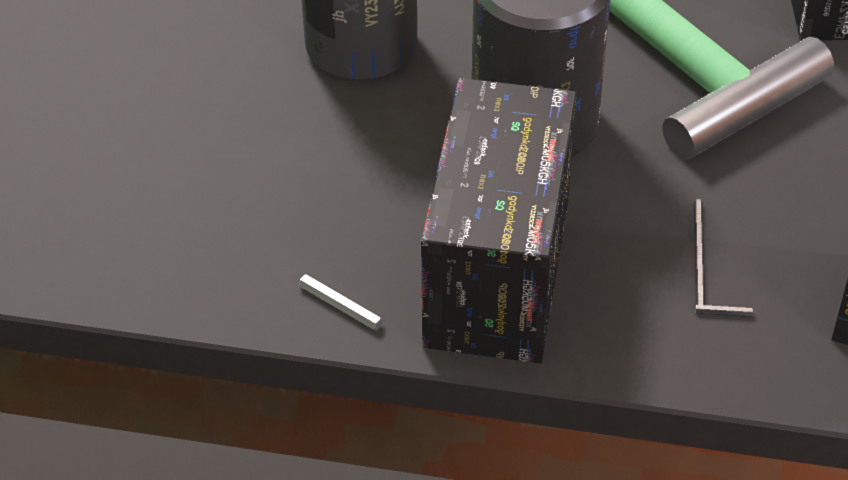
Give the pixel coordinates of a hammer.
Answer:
(721,76)

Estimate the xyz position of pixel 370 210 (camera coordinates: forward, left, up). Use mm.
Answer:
(1000, 30, 16)

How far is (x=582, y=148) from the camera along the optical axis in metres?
1.022

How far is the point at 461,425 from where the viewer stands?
1.726m

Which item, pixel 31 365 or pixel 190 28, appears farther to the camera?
pixel 31 365

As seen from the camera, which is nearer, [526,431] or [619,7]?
[619,7]

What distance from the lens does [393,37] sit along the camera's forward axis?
1.044 m

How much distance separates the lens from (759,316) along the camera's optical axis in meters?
0.949

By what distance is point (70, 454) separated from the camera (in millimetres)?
379

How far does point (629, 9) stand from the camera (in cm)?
107.8

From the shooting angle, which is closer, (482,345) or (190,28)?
(482,345)

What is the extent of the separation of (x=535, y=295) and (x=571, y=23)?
0.152 meters

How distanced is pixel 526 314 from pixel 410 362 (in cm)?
7.1

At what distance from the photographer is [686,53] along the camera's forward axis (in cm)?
105.2

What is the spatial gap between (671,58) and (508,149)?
19.4 centimetres

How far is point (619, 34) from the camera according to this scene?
109.3 cm

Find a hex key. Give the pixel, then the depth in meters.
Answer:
[700,272], 0.963 meters

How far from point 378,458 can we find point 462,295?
0.826 meters

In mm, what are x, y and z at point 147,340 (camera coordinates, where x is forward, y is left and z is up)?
(944, 145, -53)
